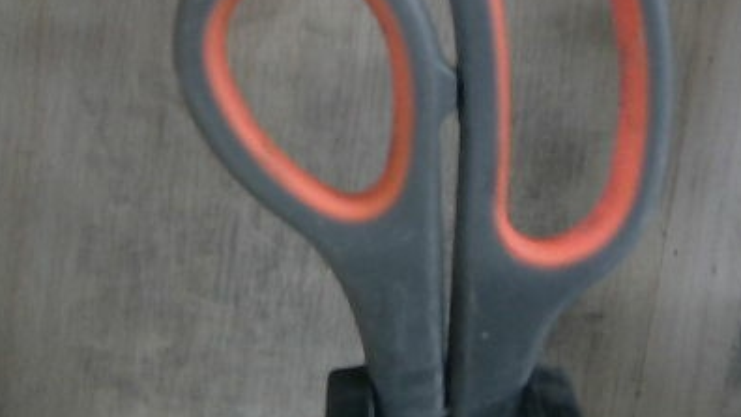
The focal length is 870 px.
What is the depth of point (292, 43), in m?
0.199
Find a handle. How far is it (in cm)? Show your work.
Pixel: (517, 281)
Endpoints: (462, 152), (664, 147)
Size in the image = sqrt((664 - 462)**2 + (152 - 147)**2) = 202 px
True size ~ 3.5 cm
Distance from the camera = focal length * true size / size in the image = 870 * 3.5 / 202 = 15.1 cm
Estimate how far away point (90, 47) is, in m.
0.194
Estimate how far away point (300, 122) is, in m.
0.203
